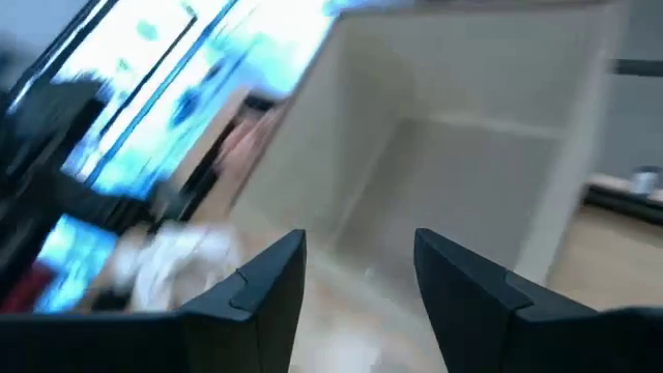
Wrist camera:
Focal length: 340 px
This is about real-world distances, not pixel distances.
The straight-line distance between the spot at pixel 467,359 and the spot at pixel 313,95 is 383 mm.
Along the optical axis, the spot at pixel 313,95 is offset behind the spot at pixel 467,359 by 347 mm.
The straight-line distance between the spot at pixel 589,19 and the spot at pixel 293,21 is 2684 mm.
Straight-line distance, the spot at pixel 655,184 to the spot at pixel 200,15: 2895 mm.
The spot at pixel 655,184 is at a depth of 369 mm.
